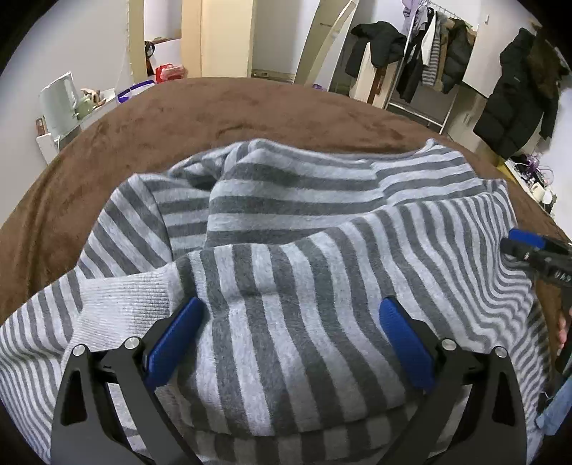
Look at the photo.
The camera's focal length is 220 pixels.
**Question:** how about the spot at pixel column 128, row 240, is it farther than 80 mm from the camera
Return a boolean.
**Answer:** True

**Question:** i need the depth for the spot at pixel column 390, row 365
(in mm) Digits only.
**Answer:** 82

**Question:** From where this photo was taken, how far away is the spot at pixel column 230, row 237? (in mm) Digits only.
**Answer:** 115

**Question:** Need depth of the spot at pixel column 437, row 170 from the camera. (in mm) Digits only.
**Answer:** 172

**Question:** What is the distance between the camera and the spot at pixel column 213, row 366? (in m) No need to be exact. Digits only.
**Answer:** 0.08

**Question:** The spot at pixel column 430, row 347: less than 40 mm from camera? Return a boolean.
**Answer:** False

